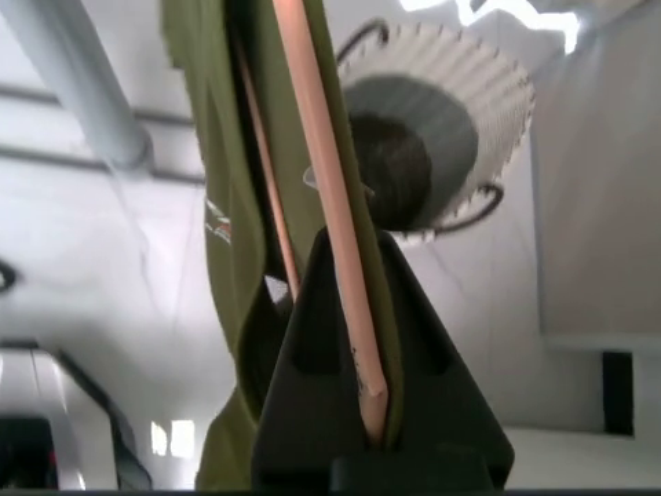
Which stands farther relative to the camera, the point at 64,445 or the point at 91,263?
the point at 91,263

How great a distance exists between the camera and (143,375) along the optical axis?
979 mm

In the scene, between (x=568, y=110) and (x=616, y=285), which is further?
(x=568, y=110)

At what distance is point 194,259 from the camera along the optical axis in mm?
1045

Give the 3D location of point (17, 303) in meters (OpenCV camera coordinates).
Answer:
(-0.680, 0.121, 0.932)

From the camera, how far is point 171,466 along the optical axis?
3.154ft

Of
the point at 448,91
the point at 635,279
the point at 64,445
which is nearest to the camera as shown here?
the point at 64,445

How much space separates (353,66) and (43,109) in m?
0.749

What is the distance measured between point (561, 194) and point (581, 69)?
1.173ft

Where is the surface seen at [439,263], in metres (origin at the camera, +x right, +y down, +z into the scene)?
(0.295, 0.042, 1.210)

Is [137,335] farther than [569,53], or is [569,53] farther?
[569,53]

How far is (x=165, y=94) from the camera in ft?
3.554

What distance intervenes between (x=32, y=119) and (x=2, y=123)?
6.4 cm

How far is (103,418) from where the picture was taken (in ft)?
2.415

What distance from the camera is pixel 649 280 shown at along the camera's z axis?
1.019 metres

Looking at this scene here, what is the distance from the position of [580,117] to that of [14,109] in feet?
4.720

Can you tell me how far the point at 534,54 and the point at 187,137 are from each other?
1.096 m

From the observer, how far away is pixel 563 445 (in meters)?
1.097

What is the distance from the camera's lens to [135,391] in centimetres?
96.8

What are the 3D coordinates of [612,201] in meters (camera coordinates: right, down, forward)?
(0.702, -0.115, 1.124)

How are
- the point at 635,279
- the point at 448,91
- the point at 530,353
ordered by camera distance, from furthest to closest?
the point at 530,353 → the point at 635,279 → the point at 448,91

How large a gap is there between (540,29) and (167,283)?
135.6 cm

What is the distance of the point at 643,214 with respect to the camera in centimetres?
104.8
